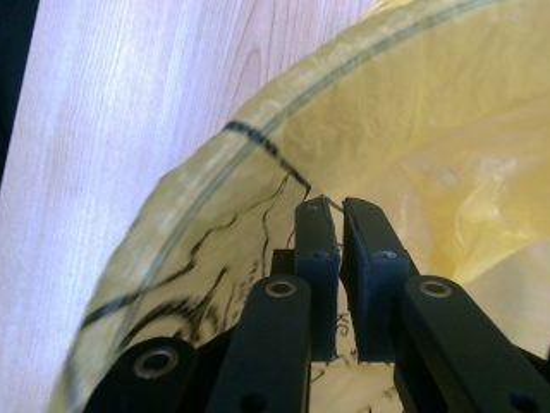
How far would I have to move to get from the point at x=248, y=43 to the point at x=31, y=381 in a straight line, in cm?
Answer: I'd say 22.5 centimetres.
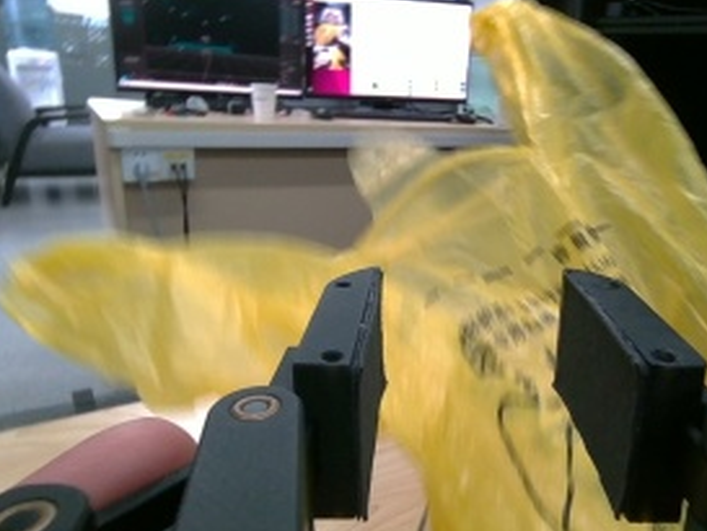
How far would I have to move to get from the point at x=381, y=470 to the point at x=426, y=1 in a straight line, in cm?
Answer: I'd say 190.7 centimetres.
